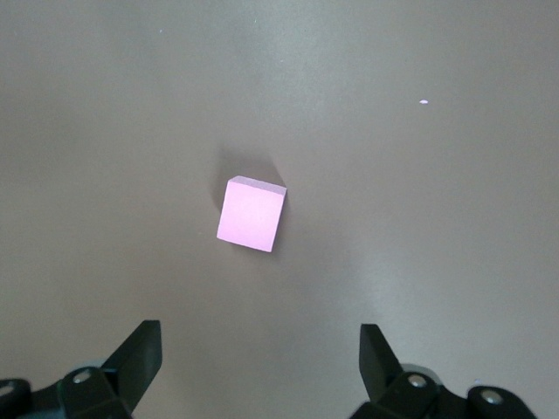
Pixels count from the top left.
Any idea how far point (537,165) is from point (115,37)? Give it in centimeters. 50.3 centimeters
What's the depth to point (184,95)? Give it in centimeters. 39.0 centimeters
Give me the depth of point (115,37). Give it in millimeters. 381 millimeters
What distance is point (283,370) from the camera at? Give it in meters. 0.450 meters
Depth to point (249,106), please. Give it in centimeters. 38.8 centimeters
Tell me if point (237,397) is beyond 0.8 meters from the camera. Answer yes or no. No
